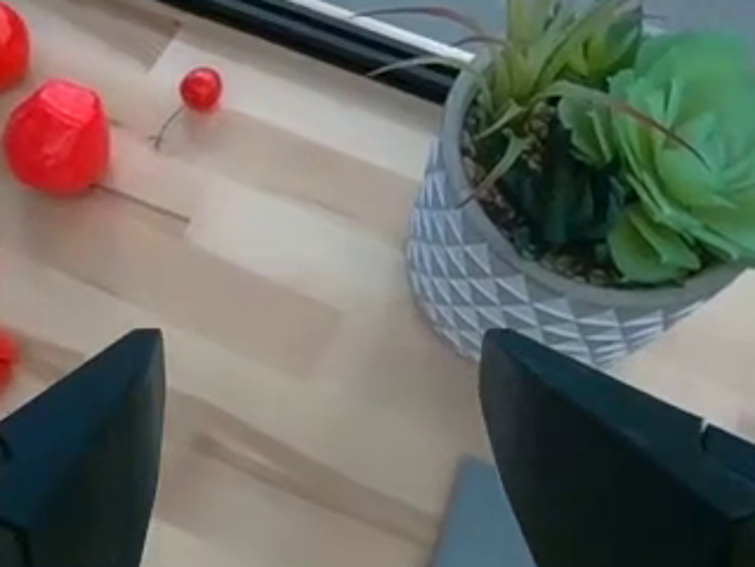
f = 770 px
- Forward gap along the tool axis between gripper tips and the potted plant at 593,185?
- Roughly 15.5 centimeters
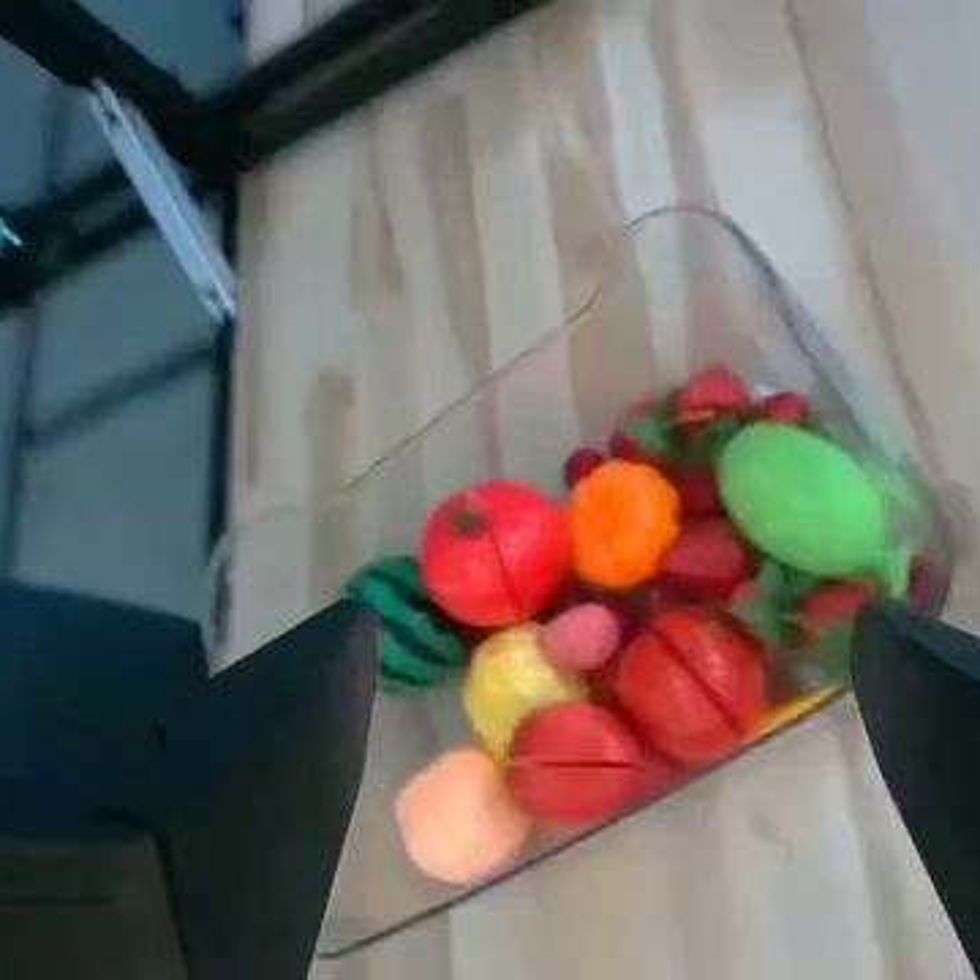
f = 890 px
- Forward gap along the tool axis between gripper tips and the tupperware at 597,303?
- Roughly 34.3 centimeters
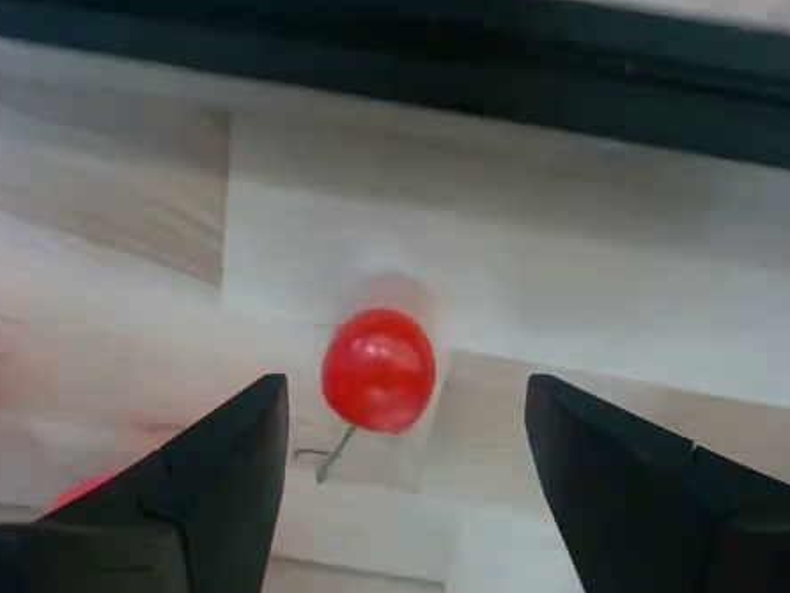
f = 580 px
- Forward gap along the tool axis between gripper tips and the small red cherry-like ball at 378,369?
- Roughly 0.9 centimeters
